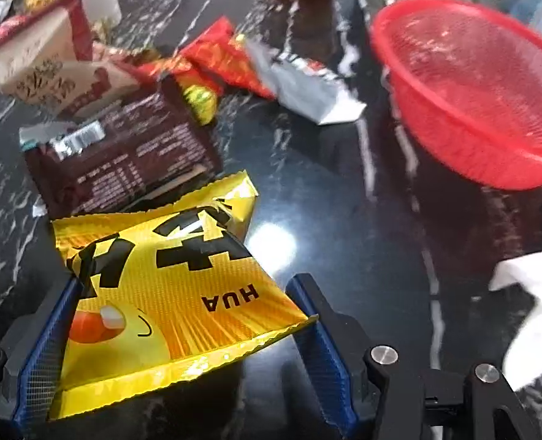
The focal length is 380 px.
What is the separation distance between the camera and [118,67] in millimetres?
194

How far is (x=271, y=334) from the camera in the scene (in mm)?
91

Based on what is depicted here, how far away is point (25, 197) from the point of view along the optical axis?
0.21 m

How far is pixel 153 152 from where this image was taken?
185mm

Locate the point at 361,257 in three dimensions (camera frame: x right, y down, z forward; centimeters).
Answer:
(4.6, 1.9, 18.5)

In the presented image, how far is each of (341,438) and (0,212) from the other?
232 mm

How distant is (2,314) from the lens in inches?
6.23

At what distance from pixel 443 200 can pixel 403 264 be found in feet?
0.17

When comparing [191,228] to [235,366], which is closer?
[191,228]

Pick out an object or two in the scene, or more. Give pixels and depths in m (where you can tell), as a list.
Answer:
- table (347,226): 0.195 m
- red mesh basket (493,103)
- dark brown packet (126,153): 0.179 m
- yellow snack packet (168,301): 0.092 m

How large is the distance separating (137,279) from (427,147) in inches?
7.41

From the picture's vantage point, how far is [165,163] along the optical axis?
187 mm

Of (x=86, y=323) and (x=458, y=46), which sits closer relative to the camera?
(x=86, y=323)

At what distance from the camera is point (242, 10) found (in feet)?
1.17

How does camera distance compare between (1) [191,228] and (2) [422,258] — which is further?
(2) [422,258]

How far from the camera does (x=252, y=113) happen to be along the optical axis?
0.816 ft

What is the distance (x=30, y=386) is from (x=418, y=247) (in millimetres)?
178

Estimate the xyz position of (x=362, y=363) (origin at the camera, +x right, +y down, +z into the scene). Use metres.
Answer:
(0.022, 0.032, 0.080)
